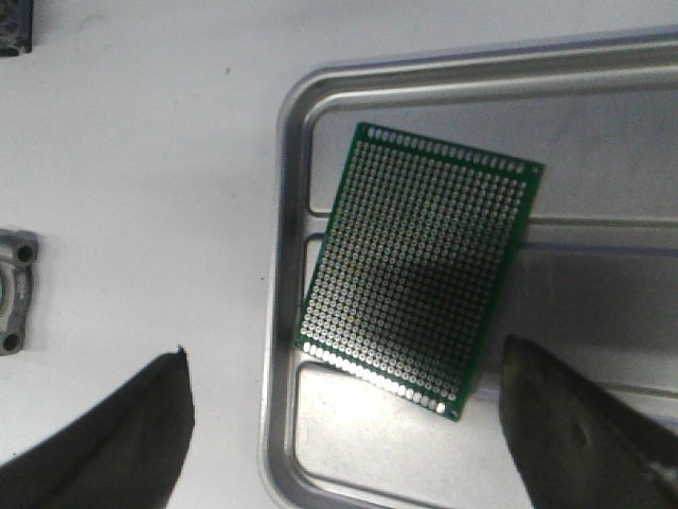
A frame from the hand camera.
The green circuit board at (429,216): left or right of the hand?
Right.
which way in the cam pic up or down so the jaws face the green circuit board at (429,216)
Up.
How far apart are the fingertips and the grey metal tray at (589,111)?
About 4.0 inches.
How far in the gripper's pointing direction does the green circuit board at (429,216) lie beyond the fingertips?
About 2.4 inches.
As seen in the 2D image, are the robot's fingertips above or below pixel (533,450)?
Above.
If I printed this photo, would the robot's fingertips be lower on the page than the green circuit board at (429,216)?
Yes.
